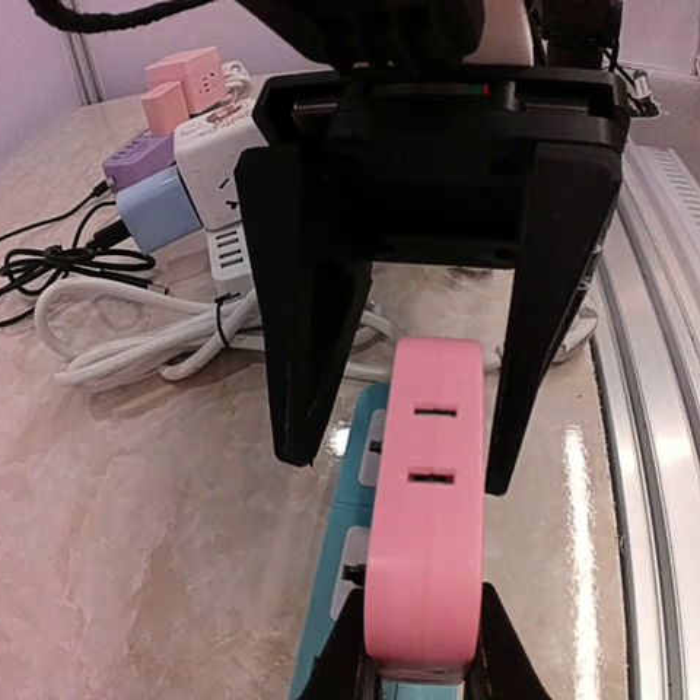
Q: Consider two statements: the teal power strip located at 349,518 is to the right of the white adapter located at 210,142, and the teal power strip located at 349,518 is to the left of the white adapter located at 210,142. Which statement fails, the first claim or the second claim?
A: the second claim
Q: If the camera were centred on the white adapter located at 210,142 and should pan to centre the teal power strip located at 349,518, which pan direction would be an error, left or right?
A: left
Q: If this image loads line by line from the bottom up, which of the teal power strip located at 349,518 or the white adapter located at 210,142 appears on screen first?
A: the teal power strip
